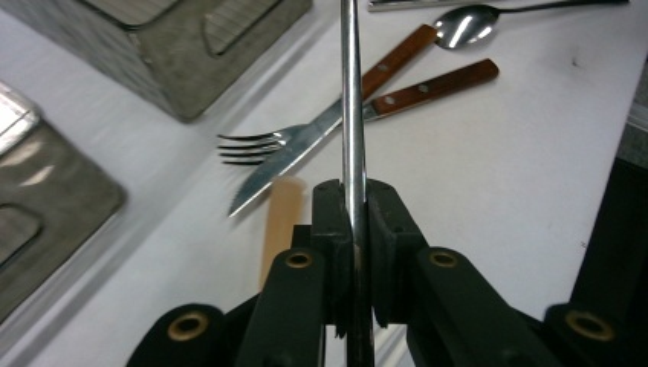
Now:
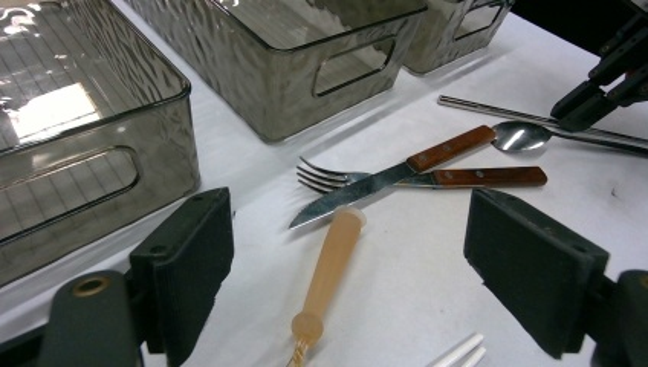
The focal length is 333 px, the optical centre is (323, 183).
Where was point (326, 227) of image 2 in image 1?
[267, 200]
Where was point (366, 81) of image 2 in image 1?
[276, 12]
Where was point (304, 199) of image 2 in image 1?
[240, 176]
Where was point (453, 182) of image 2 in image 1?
[395, 107]
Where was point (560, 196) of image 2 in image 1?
[515, 85]
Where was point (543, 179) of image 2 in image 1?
[495, 72]
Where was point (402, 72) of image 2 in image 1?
out of view
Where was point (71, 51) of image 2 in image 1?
out of view
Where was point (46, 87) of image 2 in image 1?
out of view
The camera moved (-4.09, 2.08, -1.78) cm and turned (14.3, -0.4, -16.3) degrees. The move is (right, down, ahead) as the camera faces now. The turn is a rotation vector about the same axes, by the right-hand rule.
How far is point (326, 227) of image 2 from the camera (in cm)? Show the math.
In image 1: (267, 200)
Lens distortion: small
With the camera's turn undone = (267, 200) rotated by (-14.3, 0.4, 16.3) degrees = (253, 268)
Shift in x = 253 − 326 = -73 px
Pixels from centre = 253 − 323 = -70 px
Depth = (focal length × move right − pixels from centre × move ahead) ÷ shift = (333 × (-4.09) − (-70) × (-1.78)) ÷ (-73) = (-1361.97 − 124.6) ÷ (-73) = -1486.57 ÷ (-73) = 20.4 cm
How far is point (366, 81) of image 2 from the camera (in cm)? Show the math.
In image 1: (276, 12)
Lens distortion: small
With the camera's turn undone = (276, 12) rotated by (-14.3, 0.4, 16.3) degrees = (317, 101)
Shift in x = 317 − 366 = -49 px
Pixels from centre = 317 − 323 = -6 px
Depth = (focal length × move right − pixels from centre × move ahead) ÷ shift = (333 × (-4.09) − (-6) × (-1.78)) ÷ (-49) = (-1361.97 − 10.68) ÷ (-49) = -1372.65 ÷ (-49) = 28.0 cm
